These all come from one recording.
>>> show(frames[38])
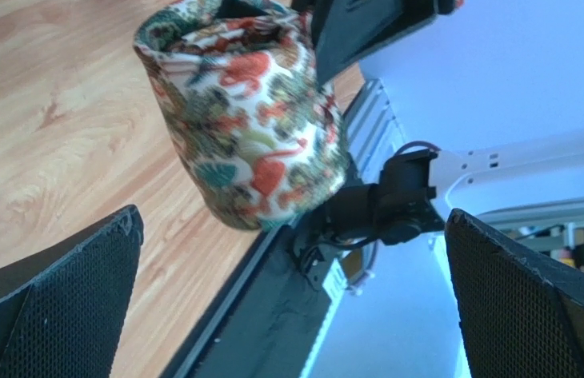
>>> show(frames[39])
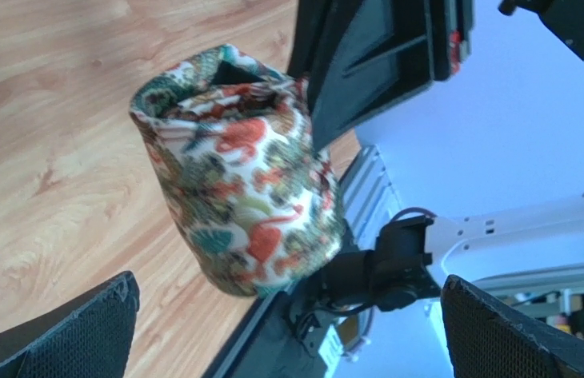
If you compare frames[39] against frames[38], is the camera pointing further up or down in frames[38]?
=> down
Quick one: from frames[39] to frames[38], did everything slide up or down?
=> up
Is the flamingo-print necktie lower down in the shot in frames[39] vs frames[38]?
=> yes
